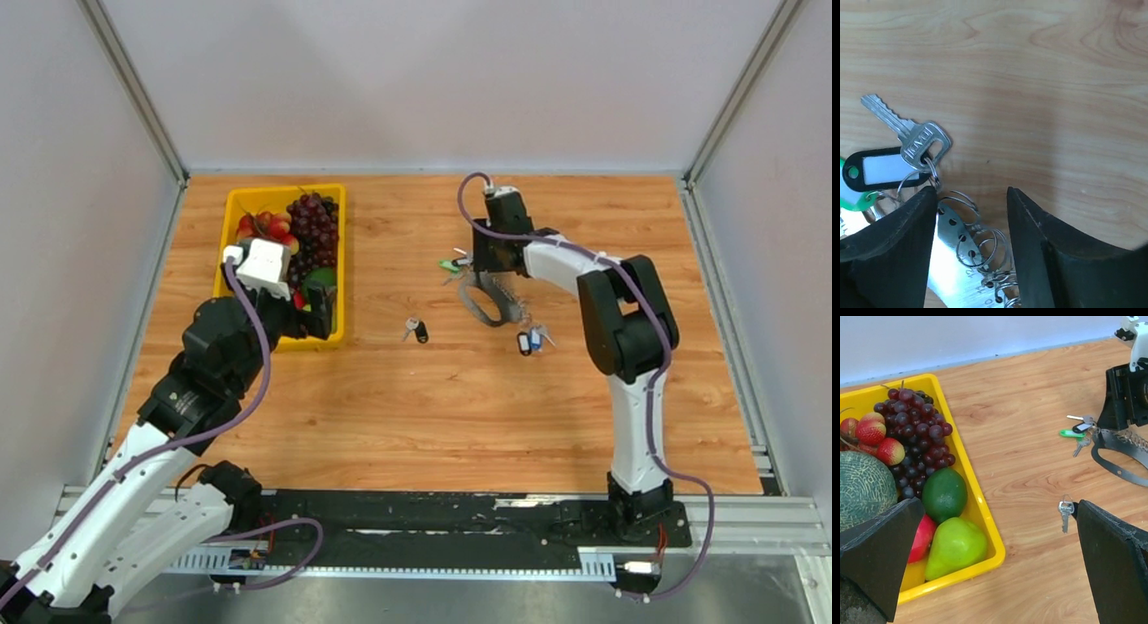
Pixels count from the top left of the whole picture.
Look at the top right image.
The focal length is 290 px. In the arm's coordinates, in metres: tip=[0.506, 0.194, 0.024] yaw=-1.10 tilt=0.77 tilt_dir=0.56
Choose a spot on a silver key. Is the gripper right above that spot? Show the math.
Silver key: pixel (908, 131)
Spot straight below the gripper: (964, 191)
Offset right in the picture ≈ -0.029 m
Offset up in the picture ≈ 0.033 m
Picture right, in the arm's axes = (cos(yaw), sin(yaw)) = (cos(-1.10), sin(-1.10)) = (0.454, -0.891)
Picture up, in the arm's axes = (-sin(yaw), cos(yaw)) = (0.891, 0.454)
Move = offset right × picture right + offset up × picture up = -0.029 × (0.454, -0.891) + 0.033 × (0.891, 0.454) = (0.016, 0.041) m
Goal = tip + move = (0.506, 0.194) + (0.016, 0.041) = (0.522, 0.235) m
Distance to move = √(0.016² + 0.041²) = 0.044 m
Lined up (within 0.02 m)? 0.044 ≥ 0.02, so no
